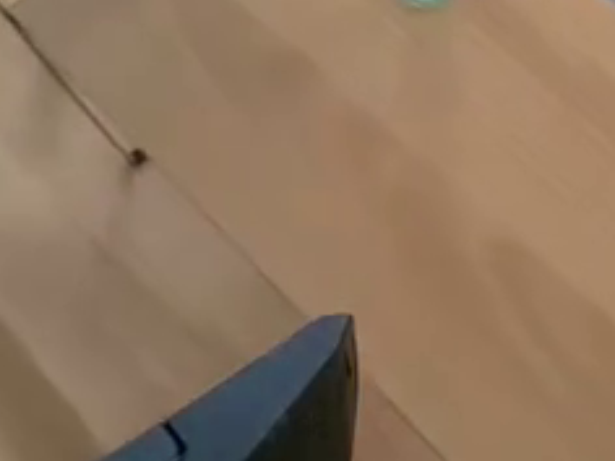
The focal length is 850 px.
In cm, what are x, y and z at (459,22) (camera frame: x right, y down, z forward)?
(7.1, -9.6, 38.4)

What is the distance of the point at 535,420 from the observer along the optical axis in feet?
0.983

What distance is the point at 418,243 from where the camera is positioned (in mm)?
341

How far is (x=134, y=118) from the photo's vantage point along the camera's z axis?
40.0cm

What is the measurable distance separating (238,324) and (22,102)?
0.233m

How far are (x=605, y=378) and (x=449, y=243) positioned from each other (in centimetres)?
8.1

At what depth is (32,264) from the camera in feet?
1.834

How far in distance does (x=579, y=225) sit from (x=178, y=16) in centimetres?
21.7

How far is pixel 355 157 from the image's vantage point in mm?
365

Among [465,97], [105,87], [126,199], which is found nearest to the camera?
[465,97]

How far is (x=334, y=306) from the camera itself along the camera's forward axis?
0.336 m

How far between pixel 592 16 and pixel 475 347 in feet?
0.543

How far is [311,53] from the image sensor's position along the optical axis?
0.395m

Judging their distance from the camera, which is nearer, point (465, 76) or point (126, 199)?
point (465, 76)

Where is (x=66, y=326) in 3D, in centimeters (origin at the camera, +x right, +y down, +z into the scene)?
(-13.6, 5.6, 53.5)

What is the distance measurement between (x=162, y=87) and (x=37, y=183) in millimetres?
212

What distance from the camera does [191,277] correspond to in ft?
1.738

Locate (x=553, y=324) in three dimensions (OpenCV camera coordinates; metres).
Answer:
(0.094, 0.036, 0.313)

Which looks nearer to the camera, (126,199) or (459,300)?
(459,300)

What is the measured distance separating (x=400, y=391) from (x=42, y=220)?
32.9 centimetres

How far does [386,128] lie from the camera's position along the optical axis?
1.207ft

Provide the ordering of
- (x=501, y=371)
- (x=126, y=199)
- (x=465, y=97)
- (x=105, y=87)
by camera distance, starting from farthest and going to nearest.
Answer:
(x=126, y=199), (x=105, y=87), (x=465, y=97), (x=501, y=371)
